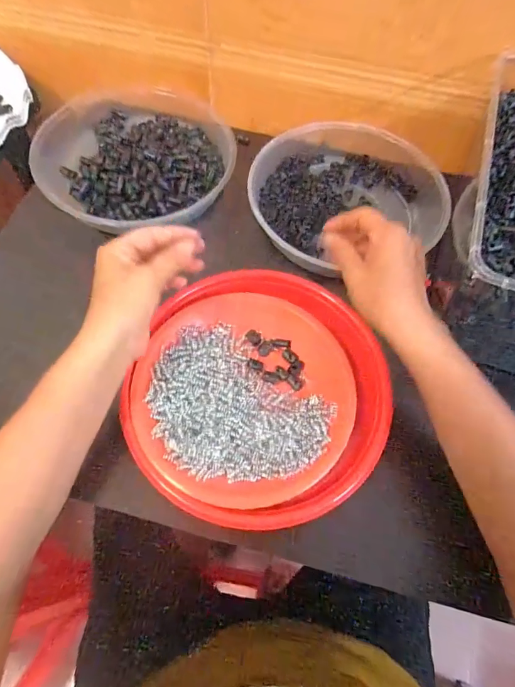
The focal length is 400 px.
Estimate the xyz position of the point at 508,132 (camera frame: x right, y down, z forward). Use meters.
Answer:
(0.257, -0.216, 0.410)

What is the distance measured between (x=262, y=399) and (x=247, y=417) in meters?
0.025

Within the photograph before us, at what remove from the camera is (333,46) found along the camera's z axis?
511 mm

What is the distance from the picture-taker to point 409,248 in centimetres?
31.8

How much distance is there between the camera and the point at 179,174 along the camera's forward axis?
1.577 ft

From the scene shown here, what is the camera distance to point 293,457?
34.1 centimetres

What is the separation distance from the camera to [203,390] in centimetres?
36.4

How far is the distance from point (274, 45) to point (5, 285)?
1.593ft

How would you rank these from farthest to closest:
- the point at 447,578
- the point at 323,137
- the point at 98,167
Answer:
the point at 323,137, the point at 98,167, the point at 447,578

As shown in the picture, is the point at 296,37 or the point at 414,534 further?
the point at 296,37

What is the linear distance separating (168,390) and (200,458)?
0.067 metres

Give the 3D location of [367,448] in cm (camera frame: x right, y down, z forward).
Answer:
(9.6, 9.2, 35.0)

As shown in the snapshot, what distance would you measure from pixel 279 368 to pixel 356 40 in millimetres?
433

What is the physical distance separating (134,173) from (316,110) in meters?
0.262

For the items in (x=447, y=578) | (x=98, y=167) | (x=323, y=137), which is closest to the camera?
(x=447, y=578)

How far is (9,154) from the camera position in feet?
1.809

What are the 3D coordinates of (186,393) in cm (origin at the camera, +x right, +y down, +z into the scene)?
(-6.4, 4.5, 36.1)

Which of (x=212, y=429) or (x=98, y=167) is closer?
(x=212, y=429)

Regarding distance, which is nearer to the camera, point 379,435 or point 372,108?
point 379,435

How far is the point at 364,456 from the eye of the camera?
347 mm

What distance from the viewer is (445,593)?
12.69 inches

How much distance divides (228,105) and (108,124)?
16.5 centimetres

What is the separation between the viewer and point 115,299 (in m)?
0.292
